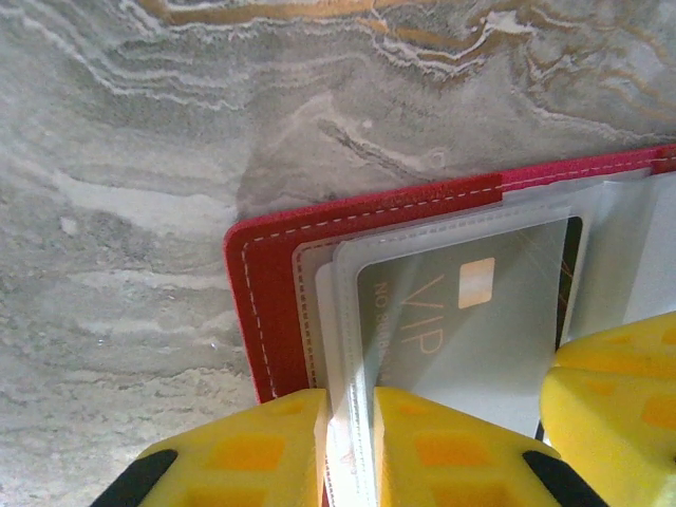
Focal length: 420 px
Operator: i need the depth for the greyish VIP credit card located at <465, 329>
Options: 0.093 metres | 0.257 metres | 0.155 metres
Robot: 0.093 metres
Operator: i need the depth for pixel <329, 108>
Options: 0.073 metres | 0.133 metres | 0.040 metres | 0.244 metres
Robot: 0.073 metres
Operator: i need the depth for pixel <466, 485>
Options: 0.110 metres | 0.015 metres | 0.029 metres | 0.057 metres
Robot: 0.057 metres
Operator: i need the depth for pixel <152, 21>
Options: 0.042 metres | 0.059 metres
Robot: 0.059 metres
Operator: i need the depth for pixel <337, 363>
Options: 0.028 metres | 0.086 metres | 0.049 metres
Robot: 0.086 metres
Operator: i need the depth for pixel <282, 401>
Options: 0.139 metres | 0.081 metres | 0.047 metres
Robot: 0.081 metres
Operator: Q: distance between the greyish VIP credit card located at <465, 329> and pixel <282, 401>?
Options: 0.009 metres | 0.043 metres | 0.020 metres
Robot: 0.043 metres
